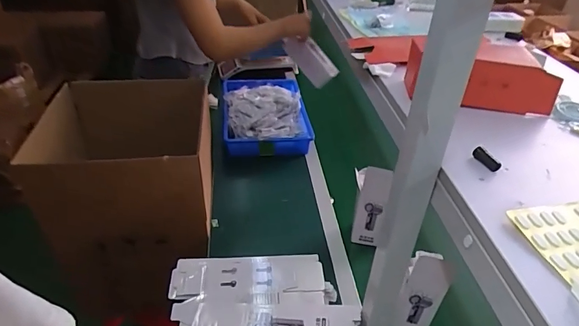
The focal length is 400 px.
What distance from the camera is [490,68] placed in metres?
0.616

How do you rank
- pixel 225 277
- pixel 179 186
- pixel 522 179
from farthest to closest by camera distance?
pixel 179 186 → pixel 225 277 → pixel 522 179

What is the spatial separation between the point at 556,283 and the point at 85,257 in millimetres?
955

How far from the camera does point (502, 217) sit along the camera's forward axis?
0.438m

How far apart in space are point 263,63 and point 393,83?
1057 mm

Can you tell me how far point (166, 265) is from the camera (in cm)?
100.3

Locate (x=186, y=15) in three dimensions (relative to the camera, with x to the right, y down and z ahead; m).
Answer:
(-0.278, -0.397, 1.077)

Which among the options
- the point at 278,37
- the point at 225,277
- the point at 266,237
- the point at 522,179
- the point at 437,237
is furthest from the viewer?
the point at 266,237

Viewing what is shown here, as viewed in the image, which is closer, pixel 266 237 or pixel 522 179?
pixel 522 179

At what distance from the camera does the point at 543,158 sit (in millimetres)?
527

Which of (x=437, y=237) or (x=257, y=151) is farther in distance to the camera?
(x=257, y=151)

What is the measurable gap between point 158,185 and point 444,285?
63.0 cm

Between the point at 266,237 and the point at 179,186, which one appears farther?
the point at 266,237

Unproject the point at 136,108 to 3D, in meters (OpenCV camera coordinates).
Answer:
(-0.428, -0.152, 1.123)

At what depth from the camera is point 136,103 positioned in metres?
1.122

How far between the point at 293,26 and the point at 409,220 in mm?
885

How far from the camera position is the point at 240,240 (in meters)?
1.415

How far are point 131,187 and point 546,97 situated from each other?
0.821 meters

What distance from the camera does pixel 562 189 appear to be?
0.476 m

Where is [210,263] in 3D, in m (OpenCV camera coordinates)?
(-0.165, 0.210, 0.839)

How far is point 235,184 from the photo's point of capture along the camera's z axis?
1373 mm

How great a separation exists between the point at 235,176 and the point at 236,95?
0.963ft

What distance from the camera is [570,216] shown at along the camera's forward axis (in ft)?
1.438
